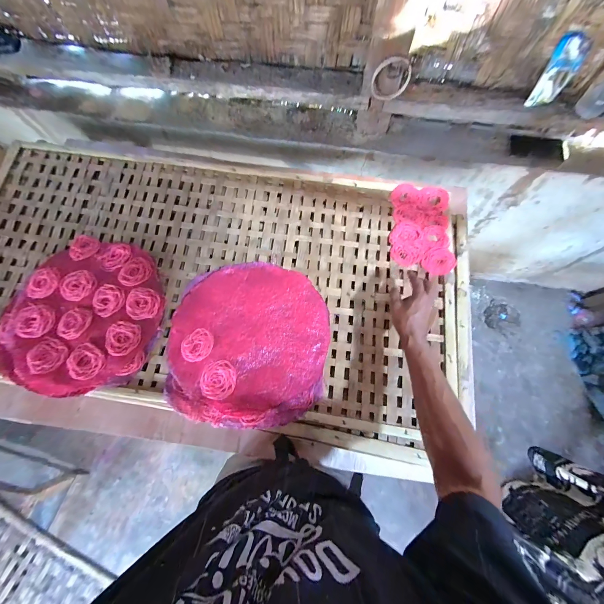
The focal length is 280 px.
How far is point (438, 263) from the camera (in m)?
0.679
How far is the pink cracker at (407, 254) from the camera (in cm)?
69.8
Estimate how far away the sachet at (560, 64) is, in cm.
64.4
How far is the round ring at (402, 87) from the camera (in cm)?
65.7
